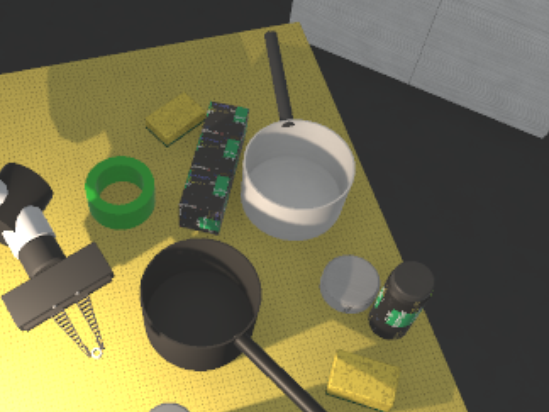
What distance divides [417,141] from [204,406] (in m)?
1.257

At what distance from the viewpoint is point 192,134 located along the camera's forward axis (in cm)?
130.0

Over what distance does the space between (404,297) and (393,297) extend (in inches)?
0.64

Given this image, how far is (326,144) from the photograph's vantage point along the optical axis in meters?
1.241

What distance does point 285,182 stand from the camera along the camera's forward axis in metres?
1.262

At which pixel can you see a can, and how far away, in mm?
[349,283], 1139 mm

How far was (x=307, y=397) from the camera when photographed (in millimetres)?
954

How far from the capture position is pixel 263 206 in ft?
3.775

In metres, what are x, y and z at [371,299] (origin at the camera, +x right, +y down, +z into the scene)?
(0.140, 0.137, 1.133)

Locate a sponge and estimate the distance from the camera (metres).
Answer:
(175,119), 1.278 metres

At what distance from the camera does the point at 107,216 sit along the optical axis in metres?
1.153

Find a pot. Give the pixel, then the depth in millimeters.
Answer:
(210, 312), 1122 millimeters

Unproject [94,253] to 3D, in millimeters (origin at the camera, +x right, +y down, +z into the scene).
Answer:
(-235, 62, 964)

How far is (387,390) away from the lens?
1056 mm

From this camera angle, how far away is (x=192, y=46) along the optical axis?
1.408m

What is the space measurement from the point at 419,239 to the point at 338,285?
2.822ft

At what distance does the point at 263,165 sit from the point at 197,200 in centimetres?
16.9
